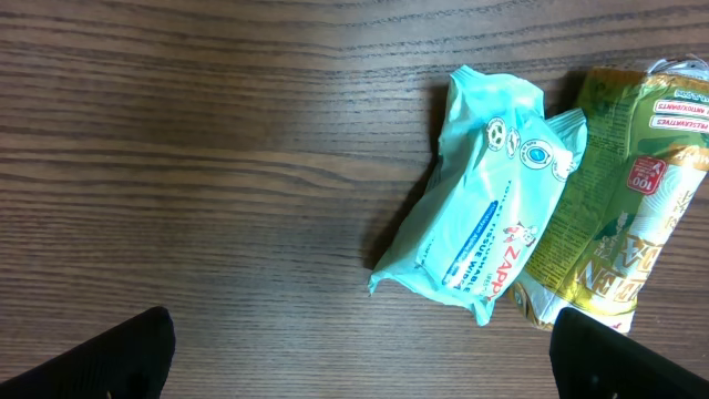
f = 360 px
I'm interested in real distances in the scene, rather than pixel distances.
Q1. Measure the straight-line distance from pixel (410, 96) to pixel (505, 55). A rough figure will do.
A1. 0.05 metres

Q2. Pixel (505, 55) vs pixel (343, 318): is the first one farther from the camera? Yes or no?
A2. No

Q3. How far back from the lens is pixel (214, 360)? A rough figure will do.
A3. 0.22 metres

Q4. Pixel (618, 19) is how far from the camera? A rough figure will do.
A4. 0.18 metres

Q5. Range to pixel (561, 115)? A rough figure will do.
A5. 0.18 metres

Q6. What distance is pixel (294, 266) from the camera at? A rough figure will do.
A6. 0.20 metres

Q7. Find the distance between pixel (410, 96) and the camera. A rough figure will do.
A7. 0.18 metres

Q8. Distance between pixel (214, 360) and pixel (294, 266) please
A rough figure will do.
A8. 0.08 metres

